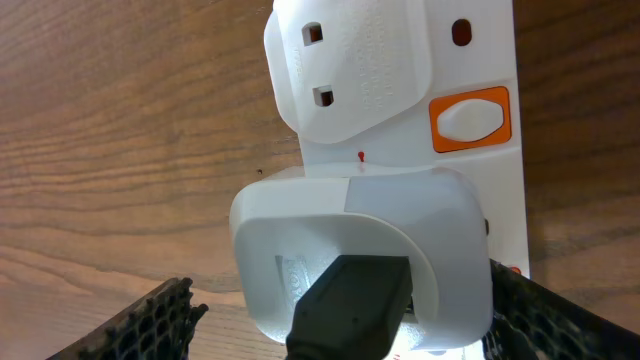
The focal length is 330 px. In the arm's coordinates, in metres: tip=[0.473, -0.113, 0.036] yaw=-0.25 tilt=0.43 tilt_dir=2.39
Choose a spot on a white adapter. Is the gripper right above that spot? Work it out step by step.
White adapter: at (394, 76)
Spot straight below the gripper: (316, 297)
Gap right in the image ≈ 0.016 m
Gap up in the image ≈ 0.063 m
Image right, in the arm's axes = (cos(yaw), sin(yaw)) = (cos(-0.25), sin(-0.25)) = (0.969, -0.247)
Image up, in the arm's axes = (-sin(yaw), cos(yaw)) = (0.247, 0.969)
Move = gap right · image right + gap up · image up = 0.016 · (0.969, -0.247) + 0.063 · (0.247, 0.969) = (0.031, 0.057) m
Target = tip + move = (0.473, -0.113) + (0.031, 0.057) = (0.504, -0.056) m
Distance to move = √(0.031² + 0.057²) = 0.065 m
Lined up (within 0.02 m)? 0.065 ≥ 0.02, so no
